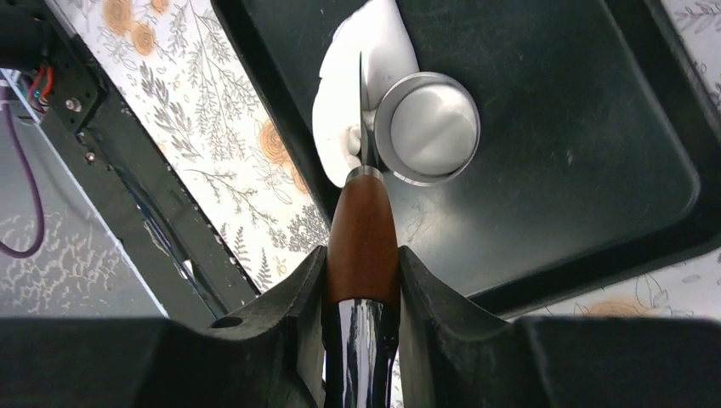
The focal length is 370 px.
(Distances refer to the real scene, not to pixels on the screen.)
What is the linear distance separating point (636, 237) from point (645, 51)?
113 millimetres

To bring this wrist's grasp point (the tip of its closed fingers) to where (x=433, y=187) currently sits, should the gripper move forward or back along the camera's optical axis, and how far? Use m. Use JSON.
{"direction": "forward", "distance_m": 0.126}

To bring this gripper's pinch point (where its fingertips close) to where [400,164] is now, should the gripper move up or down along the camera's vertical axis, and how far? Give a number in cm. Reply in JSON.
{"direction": "up", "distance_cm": 4.8}

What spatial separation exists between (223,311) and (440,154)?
27.3 centimetres

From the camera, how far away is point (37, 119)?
0.423 metres

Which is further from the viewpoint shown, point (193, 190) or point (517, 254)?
point (193, 190)

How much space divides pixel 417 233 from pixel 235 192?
175 mm

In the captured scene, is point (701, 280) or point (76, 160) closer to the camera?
point (701, 280)

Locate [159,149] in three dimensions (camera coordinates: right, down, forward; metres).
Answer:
(-0.206, -0.060, 0.367)

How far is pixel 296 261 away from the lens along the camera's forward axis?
0.332 m

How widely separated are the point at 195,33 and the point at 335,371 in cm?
33.3

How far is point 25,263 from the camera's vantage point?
1.595 feet

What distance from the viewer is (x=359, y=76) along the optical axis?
255mm

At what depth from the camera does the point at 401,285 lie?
11.5 cm

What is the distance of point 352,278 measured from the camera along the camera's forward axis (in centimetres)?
11.9

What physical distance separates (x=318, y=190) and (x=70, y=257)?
1.209ft

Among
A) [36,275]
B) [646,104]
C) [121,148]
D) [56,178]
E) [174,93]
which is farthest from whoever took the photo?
[36,275]

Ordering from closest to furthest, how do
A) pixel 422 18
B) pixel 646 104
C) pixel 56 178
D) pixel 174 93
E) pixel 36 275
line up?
pixel 646 104, pixel 422 18, pixel 174 93, pixel 56 178, pixel 36 275

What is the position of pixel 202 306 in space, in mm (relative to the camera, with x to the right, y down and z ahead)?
(-167, 102, 380)

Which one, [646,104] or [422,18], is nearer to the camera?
[646,104]

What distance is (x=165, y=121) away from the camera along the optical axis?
0.358 metres

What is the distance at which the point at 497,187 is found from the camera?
259 millimetres

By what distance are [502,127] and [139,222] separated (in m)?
0.370

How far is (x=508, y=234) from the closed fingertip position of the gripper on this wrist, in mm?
154

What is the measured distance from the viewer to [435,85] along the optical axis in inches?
9.57

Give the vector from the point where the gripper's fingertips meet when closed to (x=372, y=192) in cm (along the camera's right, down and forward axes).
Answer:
(0.5, -2.5, 0.5)

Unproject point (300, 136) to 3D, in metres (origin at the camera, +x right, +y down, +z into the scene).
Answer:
(-0.050, -0.057, 0.292)
